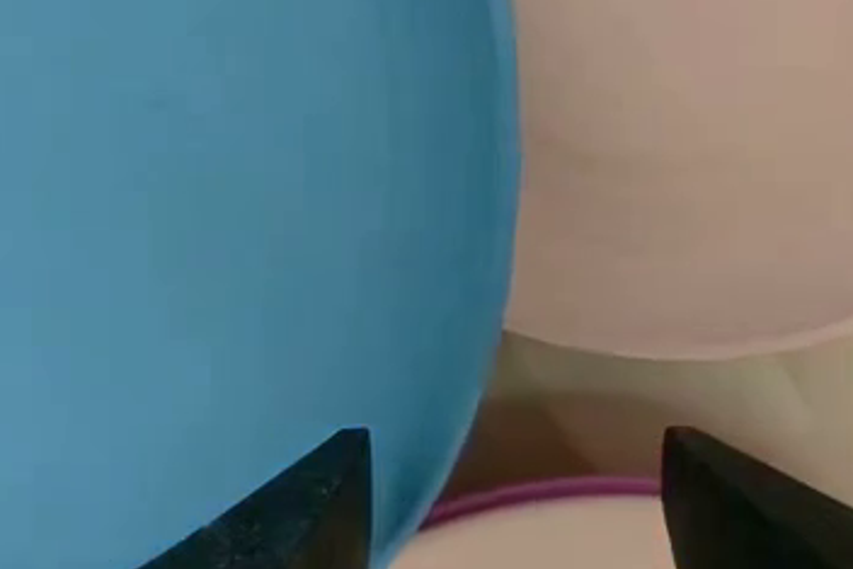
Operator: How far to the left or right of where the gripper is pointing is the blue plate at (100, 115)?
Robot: Should be 7.6 cm to the left.
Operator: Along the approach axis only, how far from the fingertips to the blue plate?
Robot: Approx. 5.5 cm.
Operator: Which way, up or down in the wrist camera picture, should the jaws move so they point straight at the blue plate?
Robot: Move the hand up.
